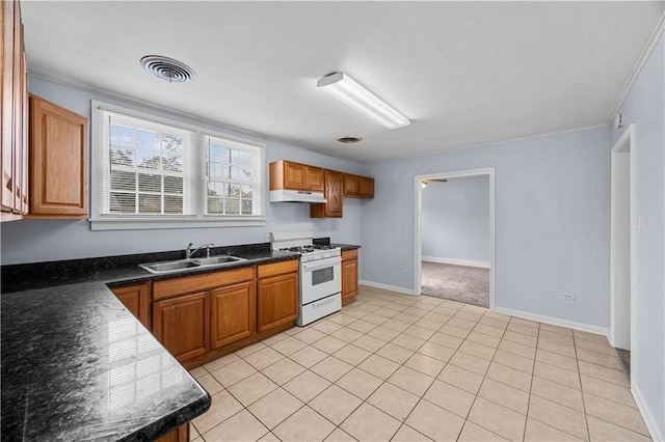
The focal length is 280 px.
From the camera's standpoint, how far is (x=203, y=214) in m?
3.29

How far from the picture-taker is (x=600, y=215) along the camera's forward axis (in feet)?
11.1

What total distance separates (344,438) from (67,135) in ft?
9.39

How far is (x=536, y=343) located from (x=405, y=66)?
3172mm

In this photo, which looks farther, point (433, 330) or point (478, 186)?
point (478, 186)

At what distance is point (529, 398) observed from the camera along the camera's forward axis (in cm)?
217

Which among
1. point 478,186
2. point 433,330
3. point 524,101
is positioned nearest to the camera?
point 524,101

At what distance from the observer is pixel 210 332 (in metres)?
2.66

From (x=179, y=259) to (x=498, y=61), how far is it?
3.38 meters

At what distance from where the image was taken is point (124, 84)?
2.38 m

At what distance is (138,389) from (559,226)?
450cm

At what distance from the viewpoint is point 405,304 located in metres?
4.45

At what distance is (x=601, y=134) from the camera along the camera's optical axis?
338 cm

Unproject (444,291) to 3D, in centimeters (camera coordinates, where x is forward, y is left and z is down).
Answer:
(526, -207, 130)

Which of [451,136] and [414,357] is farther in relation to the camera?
[451,136]

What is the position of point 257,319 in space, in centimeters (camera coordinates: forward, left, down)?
(308, 82, 106)

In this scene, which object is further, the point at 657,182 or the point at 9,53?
the point at 657,182

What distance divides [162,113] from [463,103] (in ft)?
10.0

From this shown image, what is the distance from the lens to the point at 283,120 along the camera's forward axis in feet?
10.7

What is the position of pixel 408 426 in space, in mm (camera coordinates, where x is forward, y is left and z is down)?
(1885, -507, 1369)

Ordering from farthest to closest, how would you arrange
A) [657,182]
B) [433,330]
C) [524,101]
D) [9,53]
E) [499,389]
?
[433,330], [524,101], [499,389], [657,182], [9,53]

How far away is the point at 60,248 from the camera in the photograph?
7.77ft

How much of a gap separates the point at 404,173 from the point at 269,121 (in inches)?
110
